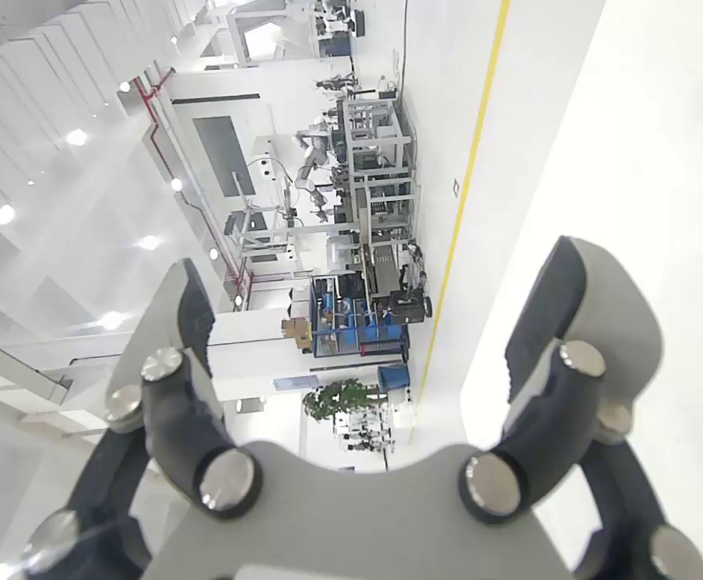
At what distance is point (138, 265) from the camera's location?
5.429 meters

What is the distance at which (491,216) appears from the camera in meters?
2.185

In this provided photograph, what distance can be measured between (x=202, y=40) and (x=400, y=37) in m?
3.759

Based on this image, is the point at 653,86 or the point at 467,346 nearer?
the point at 653,86

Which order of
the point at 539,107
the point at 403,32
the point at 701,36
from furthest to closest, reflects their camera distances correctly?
the point at 403,32 → the point at 539,107 → the point at 701,36

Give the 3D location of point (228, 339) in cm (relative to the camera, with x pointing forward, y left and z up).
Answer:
(642.1, 215.9, -80.6)

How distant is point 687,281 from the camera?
0.225 metres

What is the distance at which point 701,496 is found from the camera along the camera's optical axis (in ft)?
0.825

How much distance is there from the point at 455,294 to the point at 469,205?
94.1cm

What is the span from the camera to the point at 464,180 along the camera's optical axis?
2.551 metres

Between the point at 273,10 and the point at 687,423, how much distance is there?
6859 mm

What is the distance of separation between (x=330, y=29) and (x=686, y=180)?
22.135 feet

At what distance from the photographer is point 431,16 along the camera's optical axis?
2.682m

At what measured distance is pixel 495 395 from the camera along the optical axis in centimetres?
63.9

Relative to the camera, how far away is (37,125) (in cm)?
284.3

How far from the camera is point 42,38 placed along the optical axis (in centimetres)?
268.4

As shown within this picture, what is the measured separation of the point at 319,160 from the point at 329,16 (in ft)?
10.487

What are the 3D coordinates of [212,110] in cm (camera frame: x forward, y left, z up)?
(575.6, 244.5, 319.2)

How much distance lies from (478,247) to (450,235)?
2.140ft

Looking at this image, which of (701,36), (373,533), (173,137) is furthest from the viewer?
(173,137)

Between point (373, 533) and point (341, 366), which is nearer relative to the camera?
point (373, 533)

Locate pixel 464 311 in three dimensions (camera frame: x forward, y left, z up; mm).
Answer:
(3033, -986, -153)

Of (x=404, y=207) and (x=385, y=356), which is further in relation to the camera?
(x=385, y=356)
